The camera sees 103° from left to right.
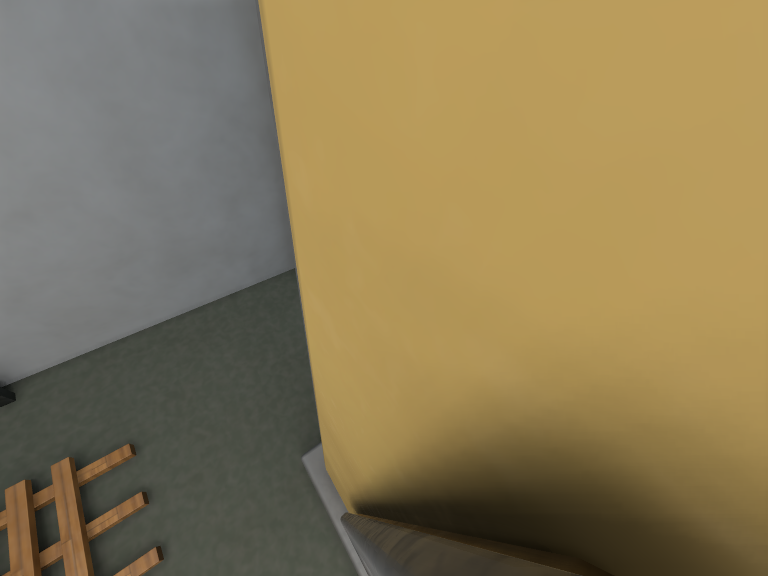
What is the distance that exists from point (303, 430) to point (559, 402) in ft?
6.28

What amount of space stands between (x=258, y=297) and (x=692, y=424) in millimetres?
2356

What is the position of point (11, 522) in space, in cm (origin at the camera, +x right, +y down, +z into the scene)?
(-158.9, 100.0, 130.6)

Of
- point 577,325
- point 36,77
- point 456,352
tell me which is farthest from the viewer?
point 36,77

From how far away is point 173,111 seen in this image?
48.57 inches

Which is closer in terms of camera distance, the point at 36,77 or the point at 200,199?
the point at 36,77

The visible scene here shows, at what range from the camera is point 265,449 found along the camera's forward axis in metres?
1.67

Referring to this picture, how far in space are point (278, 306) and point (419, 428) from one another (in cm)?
216.2

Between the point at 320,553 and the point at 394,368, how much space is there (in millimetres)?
1803

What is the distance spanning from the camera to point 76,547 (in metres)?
1.29

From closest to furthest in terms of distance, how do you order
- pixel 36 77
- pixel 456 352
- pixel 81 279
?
pixel 456 352
pixel 36 77
pixel 81 279

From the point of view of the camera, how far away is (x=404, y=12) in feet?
0.22

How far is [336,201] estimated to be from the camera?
134 mm

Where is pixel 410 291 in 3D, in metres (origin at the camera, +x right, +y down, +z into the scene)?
(0.010, 0.001, 0.114)

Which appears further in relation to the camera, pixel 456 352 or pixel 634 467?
pixel 456 352

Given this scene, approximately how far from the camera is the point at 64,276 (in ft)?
4.74

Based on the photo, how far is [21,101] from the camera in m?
0.98

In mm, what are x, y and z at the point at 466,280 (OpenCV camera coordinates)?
(23, -2, 86)

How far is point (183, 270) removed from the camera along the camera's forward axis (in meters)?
1.81

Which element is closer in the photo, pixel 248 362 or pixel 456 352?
pixel 456 352

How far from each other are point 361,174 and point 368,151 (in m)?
0.01

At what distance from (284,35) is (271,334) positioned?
2.11 m

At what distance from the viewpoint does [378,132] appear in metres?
0.09
